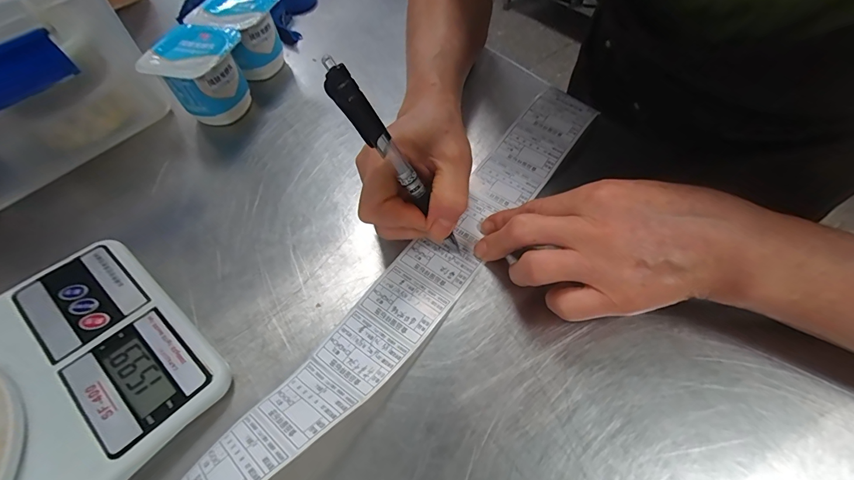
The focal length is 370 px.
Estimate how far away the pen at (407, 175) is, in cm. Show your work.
Edges: (322, 57), (456, 252)
Real size parallel to the image plane ~ 13.9 cm
Size in pixels = sqrt((456 - 322)**2 + (252 - 57)**2) = 237 px
Depth = focal length * real size / size in pixels = 370 * 13.9 / 237 = 21.7 cm
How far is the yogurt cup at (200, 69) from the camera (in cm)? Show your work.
Edges: (136, 70), (241, 71)
Real size parallel to the image plane ~ 9.5 cm
Size in pixels = sqrt((241 - 136)**2 + (71 - 70)**2) = 105 px
Depth = focal length * real size / size in pixels = 370 * 9.5 / 105 = 33.5 cm
